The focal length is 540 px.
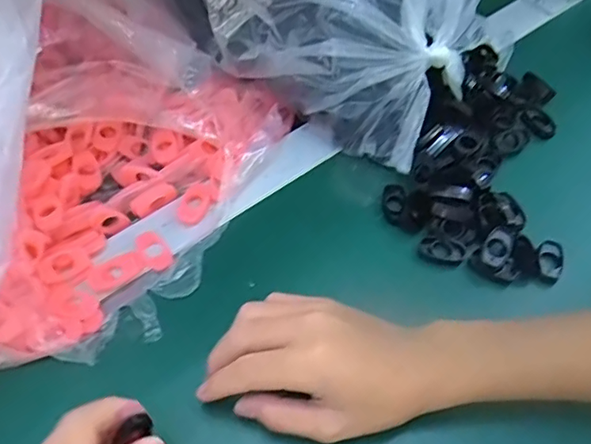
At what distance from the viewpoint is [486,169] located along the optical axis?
0.426 meters

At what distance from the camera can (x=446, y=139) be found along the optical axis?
402 mm

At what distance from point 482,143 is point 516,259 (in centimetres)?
11.2

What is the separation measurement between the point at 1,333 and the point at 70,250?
65mm

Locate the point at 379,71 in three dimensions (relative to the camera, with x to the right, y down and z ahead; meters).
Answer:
(0.060, -0.108, 0.390)

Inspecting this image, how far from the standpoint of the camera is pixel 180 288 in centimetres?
36.2

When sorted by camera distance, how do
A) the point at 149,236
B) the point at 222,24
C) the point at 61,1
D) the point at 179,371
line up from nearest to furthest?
1. the point at 179,371
2. the point at 149,236
3. the point at 222,24
4. the point at 61,1

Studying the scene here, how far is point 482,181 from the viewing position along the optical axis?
408mm

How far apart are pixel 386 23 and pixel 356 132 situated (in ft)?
0.270

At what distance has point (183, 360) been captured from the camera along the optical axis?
33.6cm

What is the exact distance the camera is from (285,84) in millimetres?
415

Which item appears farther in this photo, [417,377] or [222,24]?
[222,24]

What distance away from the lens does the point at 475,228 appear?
1.267 feet

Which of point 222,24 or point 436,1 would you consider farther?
point 222,24

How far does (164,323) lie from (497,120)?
31.3 centimetres

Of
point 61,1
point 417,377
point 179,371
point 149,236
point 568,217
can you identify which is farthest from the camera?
point 568,217

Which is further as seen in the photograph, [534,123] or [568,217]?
[568,217]

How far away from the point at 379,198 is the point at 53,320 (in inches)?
9.35

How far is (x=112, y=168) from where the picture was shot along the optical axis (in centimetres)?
42.7

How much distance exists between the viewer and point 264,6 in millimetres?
398

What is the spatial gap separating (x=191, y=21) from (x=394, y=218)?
0.268 m

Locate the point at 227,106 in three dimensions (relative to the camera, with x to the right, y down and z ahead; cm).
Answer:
(-5.5, -9.4, 44.1)

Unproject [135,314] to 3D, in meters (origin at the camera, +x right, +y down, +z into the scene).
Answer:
(-0.104, 0.060, 0.352)
